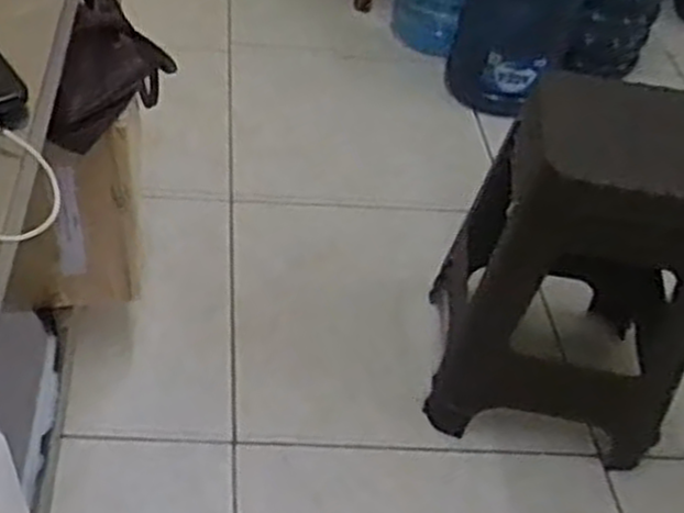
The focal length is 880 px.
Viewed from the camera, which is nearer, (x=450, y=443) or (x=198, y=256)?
(x=450, y=443)

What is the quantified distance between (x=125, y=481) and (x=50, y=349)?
243 mm

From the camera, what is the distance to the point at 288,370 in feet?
5.059

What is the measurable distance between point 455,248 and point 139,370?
61.4 cm

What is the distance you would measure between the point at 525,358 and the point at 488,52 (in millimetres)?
961

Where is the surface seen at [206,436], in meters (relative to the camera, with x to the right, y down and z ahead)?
(-0.225, 0.296, 1.438)

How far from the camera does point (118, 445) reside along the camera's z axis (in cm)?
139.2

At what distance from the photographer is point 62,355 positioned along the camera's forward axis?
130.1 cm

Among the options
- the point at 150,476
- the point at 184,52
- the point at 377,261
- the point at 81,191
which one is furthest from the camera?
the point at 184,52

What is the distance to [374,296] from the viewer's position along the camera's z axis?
5.486ft

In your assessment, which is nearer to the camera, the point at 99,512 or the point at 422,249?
the point at 99,512

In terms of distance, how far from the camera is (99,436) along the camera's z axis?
1399 mm

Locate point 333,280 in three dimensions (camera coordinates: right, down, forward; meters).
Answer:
(-0.019, 0.045, 1.677)

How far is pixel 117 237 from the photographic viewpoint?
1.260 metres

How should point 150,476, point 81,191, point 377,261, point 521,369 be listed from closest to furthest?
1. point 81,191
2. point 150,476
3. point 521,369
4. point 377,261

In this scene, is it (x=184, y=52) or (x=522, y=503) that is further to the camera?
(x=184, y=52)

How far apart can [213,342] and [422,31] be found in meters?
1.246

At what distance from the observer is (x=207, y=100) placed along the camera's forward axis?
202.2cm

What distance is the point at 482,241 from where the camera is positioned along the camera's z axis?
1.576 m

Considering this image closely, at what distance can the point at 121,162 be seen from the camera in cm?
118.6

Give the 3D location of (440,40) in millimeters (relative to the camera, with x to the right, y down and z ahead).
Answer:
(252, -570, 2366)

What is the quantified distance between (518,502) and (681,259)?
0.449 metres

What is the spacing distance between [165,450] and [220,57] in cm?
119.5
